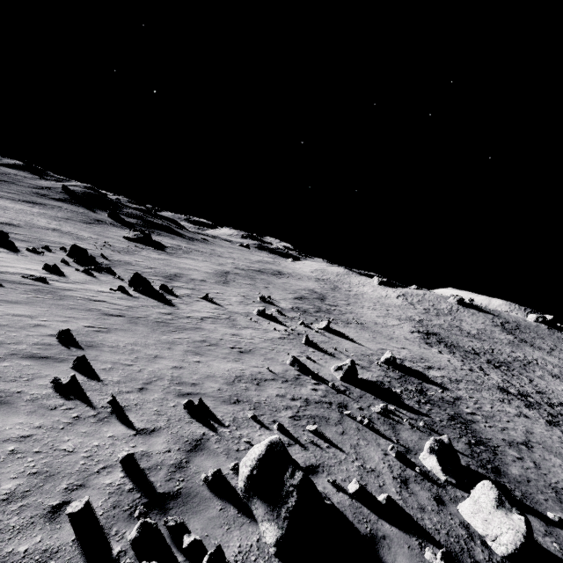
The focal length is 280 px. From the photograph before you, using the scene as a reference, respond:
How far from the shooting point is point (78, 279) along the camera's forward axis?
20219mm

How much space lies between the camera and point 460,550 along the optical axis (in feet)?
21.1

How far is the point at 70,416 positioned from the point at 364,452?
8366mm

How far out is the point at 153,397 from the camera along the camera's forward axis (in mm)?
7891

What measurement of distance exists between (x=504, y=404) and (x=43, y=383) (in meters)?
28.3

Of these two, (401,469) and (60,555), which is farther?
(401,469)

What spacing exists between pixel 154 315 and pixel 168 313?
156 centimetres

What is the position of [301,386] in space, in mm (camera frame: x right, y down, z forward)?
(922, 4898, 13117)

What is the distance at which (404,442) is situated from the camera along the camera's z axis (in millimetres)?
11148

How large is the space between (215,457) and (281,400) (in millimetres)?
4830

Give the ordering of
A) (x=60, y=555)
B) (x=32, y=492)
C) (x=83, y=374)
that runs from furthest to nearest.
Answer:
(x=83, y=374)
(x=32, y=492)
(x=60, y=555)

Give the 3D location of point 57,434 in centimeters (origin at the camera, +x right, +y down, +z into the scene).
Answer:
(-427, 291, 537)

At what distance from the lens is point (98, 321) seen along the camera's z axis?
12508 mm

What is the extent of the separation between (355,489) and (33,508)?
6287 millimetres

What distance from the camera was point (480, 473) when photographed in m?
10.7

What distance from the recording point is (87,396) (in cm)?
687

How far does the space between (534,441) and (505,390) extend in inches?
473

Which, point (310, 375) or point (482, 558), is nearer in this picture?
point (482, 558)

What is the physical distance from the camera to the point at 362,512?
6453mm

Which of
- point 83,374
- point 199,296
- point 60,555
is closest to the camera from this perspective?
point 60,555

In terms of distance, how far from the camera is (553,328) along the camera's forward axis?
68.2m

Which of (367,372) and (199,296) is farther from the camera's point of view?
(199,296)

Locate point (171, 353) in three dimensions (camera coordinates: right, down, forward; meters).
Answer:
(-4.54, 2.97, 11.68)
